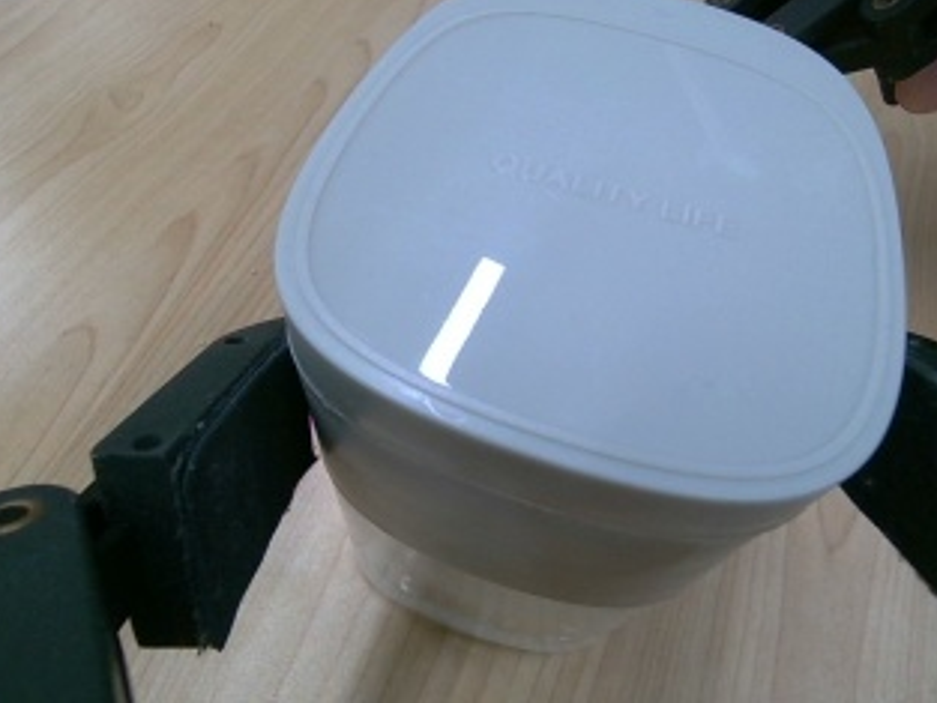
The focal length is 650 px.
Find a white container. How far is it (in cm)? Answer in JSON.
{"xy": [600, 285], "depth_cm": 7.2}
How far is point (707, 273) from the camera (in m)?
0.074
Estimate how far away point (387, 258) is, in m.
0.072
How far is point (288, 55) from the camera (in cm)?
27.1
